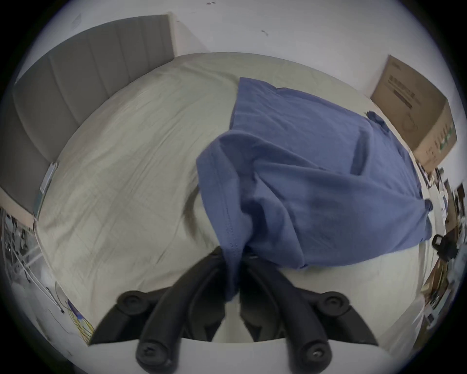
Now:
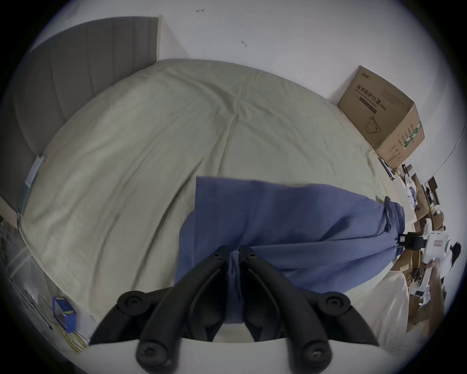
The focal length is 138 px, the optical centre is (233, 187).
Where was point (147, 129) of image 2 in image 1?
[151, 131]
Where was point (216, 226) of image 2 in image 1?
hidden
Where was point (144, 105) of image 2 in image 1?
[153, 103]
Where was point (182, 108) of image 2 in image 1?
[193, 104]
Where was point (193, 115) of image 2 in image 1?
[204, 110]
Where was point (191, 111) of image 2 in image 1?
[203, 106]
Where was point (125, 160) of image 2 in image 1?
[124, 169]
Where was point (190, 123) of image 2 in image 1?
[199, 121]
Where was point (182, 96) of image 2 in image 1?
[195, 90]
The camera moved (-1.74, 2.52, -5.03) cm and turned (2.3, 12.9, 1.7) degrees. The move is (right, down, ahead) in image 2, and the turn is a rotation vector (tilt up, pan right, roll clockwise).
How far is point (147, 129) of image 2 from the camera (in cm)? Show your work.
Match in image 1: (151, 131)
Lens distortion: too large to triangulate
Depth ≈ 20.2 cm
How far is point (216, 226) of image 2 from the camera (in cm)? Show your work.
Match in image 1: hidden, so can't triangulate
Depth ≈ 13.3 cm
